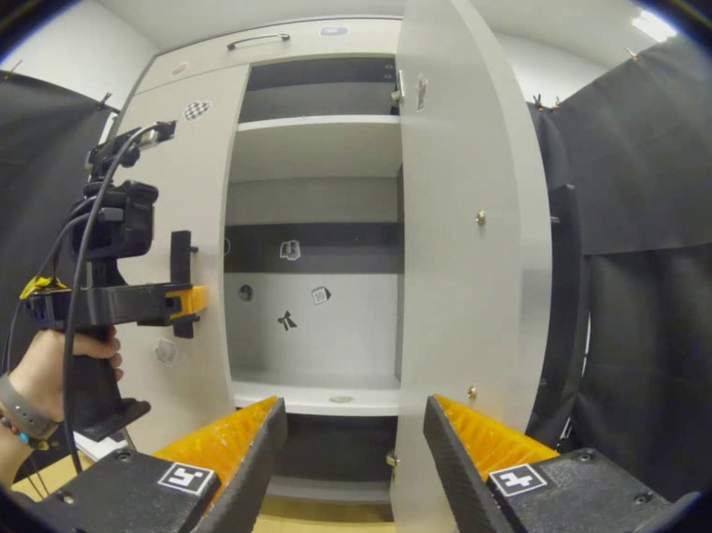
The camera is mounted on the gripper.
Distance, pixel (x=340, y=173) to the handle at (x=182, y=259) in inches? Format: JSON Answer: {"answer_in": 15.3}
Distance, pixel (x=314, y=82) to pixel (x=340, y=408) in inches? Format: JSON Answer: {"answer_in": 24.4}
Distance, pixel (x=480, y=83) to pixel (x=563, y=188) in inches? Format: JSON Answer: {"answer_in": 2.8}
